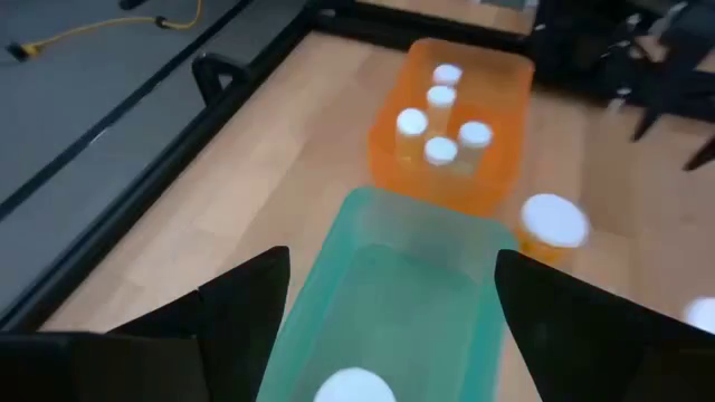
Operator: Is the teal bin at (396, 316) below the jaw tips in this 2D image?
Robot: yes
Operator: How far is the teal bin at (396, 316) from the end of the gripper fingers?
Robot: around 19.1 cm
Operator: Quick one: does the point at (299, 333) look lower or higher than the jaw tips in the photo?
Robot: lower
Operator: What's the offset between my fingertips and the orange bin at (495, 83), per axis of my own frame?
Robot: 13.2 cm right; 4.6 cm up; 30.9 cm forward
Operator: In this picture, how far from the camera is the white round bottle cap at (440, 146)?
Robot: around 30.6 cm
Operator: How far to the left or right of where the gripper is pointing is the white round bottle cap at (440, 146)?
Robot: 5.7 cm right
